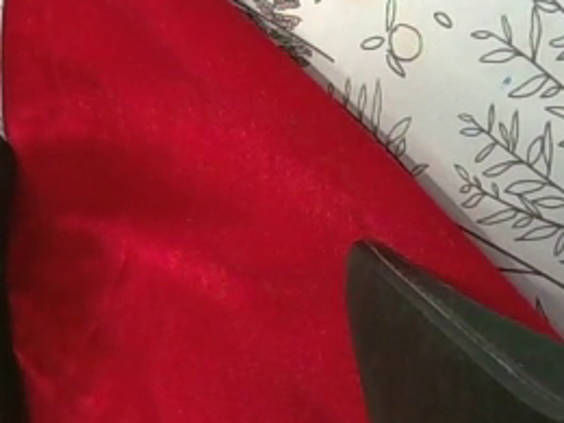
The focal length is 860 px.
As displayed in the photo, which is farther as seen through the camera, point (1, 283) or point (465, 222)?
point (1, 283)

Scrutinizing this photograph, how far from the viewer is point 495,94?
0.132m

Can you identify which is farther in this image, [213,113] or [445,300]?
[213,113]

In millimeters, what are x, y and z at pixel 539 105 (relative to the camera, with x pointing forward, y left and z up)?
(127, -36, 15)

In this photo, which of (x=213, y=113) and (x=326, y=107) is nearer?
(x=326, y=107)

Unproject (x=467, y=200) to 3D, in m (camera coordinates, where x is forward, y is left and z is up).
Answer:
(0.139, -0.028, 0.002)

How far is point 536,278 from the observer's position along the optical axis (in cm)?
13.2

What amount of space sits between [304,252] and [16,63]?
0.447 feet

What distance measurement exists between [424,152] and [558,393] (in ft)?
0.202

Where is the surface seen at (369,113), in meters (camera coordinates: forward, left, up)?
(0.153, -0.015, 0.017)

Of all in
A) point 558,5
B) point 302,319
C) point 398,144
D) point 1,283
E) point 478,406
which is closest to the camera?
point 478,406

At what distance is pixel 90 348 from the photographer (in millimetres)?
251

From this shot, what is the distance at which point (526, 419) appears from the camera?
87mm

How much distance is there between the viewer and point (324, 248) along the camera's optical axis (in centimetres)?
16.3

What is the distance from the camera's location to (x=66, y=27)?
0.229 meters

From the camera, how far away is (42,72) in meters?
0.245

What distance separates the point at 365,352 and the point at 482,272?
0.97 inches

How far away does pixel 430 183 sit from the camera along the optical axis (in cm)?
14.5

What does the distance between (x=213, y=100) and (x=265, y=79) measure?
18mm

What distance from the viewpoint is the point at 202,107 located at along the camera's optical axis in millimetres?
187

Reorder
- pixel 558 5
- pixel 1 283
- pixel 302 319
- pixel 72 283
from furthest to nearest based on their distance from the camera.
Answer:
pixel 1 283 > pixel 72 283 > pixel 302 319 > pixel 558 5

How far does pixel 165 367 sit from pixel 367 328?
8.2cm

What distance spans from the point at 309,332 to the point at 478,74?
63 mm
